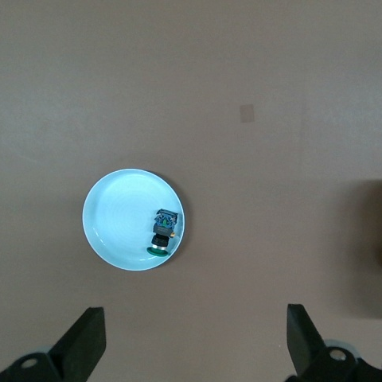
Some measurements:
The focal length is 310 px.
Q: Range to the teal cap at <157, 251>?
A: about 21.5 in
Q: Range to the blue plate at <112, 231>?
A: about 22.8 in
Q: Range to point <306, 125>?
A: about 20.1 in
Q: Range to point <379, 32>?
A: about 18.7 in
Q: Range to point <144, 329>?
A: about 23.6 in
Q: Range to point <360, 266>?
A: about 20.7 in
